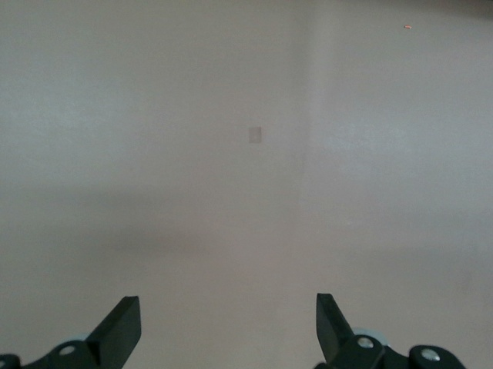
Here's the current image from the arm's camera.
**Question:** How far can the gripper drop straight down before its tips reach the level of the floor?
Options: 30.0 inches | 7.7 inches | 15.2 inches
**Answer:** 15.2 inches

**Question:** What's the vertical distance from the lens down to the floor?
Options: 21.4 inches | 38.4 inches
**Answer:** 21.4 inches

